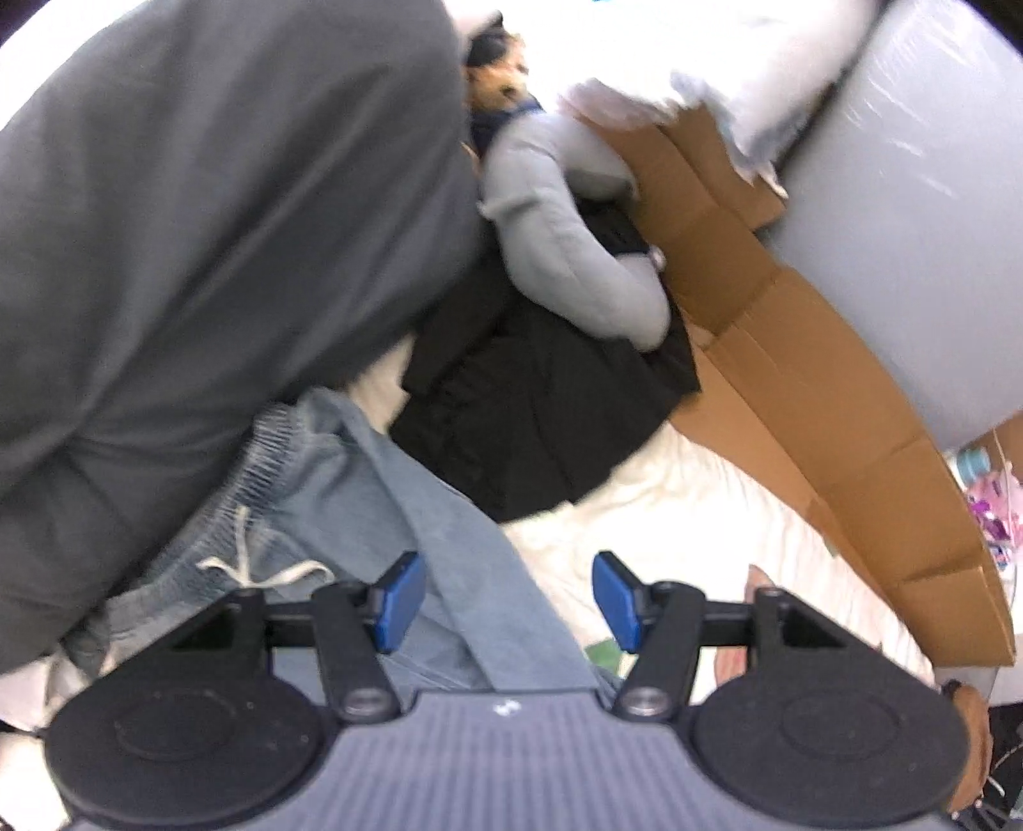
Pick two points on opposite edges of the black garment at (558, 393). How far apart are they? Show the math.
Physical span ≈ 24.7 cm
Edges: (440, 302), (633, 451)
Span in the image = √((633 - 440)² + (451 - 302)²) = 244 px
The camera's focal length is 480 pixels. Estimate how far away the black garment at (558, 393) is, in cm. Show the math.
Distance from the camera = focal length · physical span / span in the image = 480 · 24.7 / 244 = 48.6 cm
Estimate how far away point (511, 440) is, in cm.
45.1
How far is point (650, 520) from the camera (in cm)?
49.5
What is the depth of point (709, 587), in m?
0.474
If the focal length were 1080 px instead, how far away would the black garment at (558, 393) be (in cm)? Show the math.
Distance from the camera = focal length · physical span / span in the image = 1080 · 24.7 / 244 = 109.3 cm
